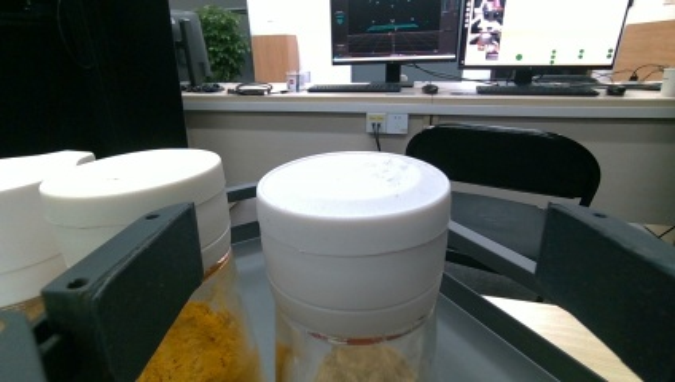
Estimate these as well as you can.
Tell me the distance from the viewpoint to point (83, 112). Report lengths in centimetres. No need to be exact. 136 centimetres
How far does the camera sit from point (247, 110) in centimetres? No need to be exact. 162 centimetres
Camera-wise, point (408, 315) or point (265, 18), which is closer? point (408, 315)
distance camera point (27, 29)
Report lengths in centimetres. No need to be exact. 119 centimetres
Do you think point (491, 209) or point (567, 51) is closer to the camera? point (491, 209)
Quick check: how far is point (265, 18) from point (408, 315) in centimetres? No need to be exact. 403 centimetres
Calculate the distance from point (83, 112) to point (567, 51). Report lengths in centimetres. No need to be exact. 199 centimetres
